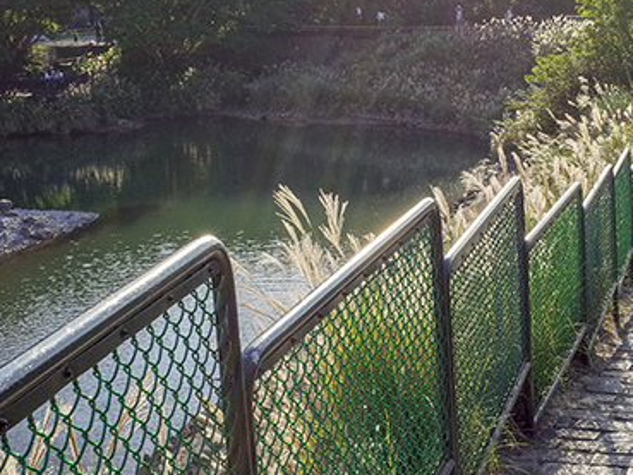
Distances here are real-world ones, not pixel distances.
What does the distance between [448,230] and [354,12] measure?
37.3 metres

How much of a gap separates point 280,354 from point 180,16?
39.6m

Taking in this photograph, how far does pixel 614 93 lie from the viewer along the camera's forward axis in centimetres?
1685

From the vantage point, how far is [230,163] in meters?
30.9

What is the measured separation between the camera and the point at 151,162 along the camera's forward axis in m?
31.9

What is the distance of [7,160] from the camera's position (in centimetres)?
3345

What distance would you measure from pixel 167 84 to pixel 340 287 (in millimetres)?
38648

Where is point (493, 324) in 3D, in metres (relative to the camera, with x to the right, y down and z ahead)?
(0.78, 0.38, 4.10)

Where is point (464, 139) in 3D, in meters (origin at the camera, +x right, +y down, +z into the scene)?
(5.26, -3.49, 32.91)

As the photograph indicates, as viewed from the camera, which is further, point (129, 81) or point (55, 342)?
point (129, 81)

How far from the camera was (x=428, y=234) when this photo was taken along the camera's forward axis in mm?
3197

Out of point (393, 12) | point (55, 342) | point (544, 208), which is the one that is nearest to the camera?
point (55, 342)

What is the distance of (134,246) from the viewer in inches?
867

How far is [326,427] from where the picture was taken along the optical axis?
303cm

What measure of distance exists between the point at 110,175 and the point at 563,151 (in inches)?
748

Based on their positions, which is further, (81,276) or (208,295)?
(81,276)

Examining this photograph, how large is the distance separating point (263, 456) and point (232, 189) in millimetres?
24904

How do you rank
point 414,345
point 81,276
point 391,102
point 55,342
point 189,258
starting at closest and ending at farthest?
point 55,342 → point 189,258 → point 414,345 → point 81,276 → point 391,102

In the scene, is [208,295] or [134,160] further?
[134,160]

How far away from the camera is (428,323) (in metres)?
3.29

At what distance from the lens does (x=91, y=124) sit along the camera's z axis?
3812cm

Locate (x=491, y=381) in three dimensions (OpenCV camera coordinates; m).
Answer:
(0.77, 0.63, 4.13)

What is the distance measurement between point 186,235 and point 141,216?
9.28ft
